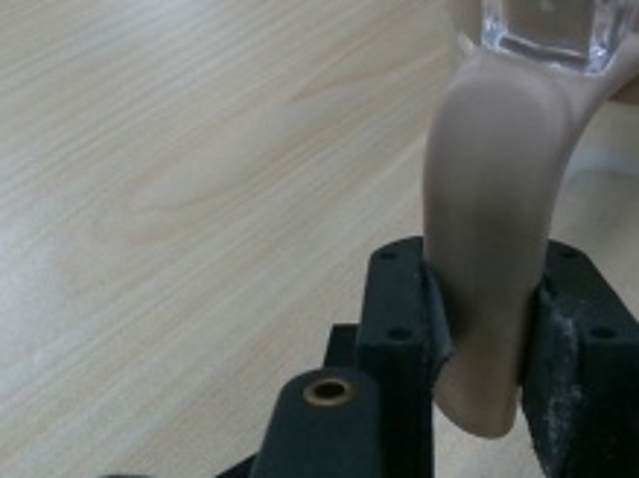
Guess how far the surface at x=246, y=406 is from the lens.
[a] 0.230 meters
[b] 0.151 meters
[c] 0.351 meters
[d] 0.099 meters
b
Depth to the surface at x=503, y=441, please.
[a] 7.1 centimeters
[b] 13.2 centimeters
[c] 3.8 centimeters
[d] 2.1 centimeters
b
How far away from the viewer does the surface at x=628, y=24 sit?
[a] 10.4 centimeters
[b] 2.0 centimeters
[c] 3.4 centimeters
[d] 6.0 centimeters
d
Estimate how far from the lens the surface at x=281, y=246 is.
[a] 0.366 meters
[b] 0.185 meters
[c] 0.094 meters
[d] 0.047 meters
b
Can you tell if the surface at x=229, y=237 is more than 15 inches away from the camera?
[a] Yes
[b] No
b
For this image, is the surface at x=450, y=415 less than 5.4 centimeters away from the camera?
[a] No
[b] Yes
a
